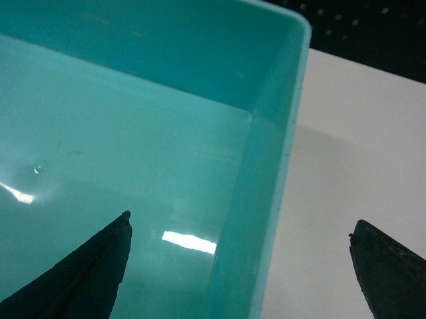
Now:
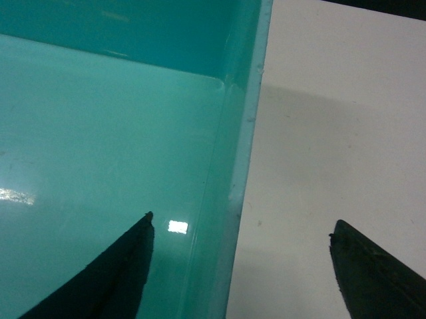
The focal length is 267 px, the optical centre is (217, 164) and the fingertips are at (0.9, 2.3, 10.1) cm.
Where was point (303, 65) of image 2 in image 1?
[314, 107]
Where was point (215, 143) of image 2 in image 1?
[242, 163]
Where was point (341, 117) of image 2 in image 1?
[340, 151]
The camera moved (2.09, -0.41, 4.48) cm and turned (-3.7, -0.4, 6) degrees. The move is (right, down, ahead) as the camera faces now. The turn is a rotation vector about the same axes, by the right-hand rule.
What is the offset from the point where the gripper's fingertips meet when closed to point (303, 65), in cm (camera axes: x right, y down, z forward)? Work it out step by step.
Match in image 1: (314, 107)
Lens distortion: small
With the camera's turn undone = (314, 107) rotated by (3.7, 0.4, -6) degrees = (310, 78)
Parallax in y = 78 - 65 = 13 px
Pixels from centre = 78 - 164 = -86 px
Depth = (focal length * move down - pixels from centre * move ahead) / parallax = (267 * (-0.41) - (-86) * 4.48) / 13 = (-109.47 - (-385.28)) / 13 = 275.81 / 13 = 21.2 cm
Right of the camera: about 6.9 cm
Down from the camera: about -8.0 cm
From the fingertips = (right, down, depth) - fingertips = (6.9, -8.0, 21.2) - (0.9, 2.3, 10.1) = (6.0, -10.3, 11.1) cm
Between the fingers? no
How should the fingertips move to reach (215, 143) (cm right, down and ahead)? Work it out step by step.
Match in image 1: (242, 163)
Lens distortion: small
With the camera's turn undone = (242, 163) rotated by (3.7, 0.4, -6) degrees = (243, 143)
Parallax in x = 243 - 215 = 28 px
Pixels from centre = 243 - 217 = 26 px
Depth = (focal length * move right - pixels from centre * move ahead) / parallax = (267 * 2.09 - 26 * 4.48) / 28 = (558.03 - 116.48) / 28 = 441.55 / 28 = 15.8 cm
Right of the camera = (x - centre x) * depth / focal length = (215 - 217) * 15.8 / 267 = -0.1 cm
Down from the camera = (y - centre y) * depth / focal length = (143 - 164) * 15.8 / 267 = -1.2 cm
From the fingertips = (right, down, depth) - fingertips = (-0.1, -1.2, 15.8) - (0.9, 2.3, 10.1) = (-1.0, -3.5, 5.7) cm
Between the fingers? no
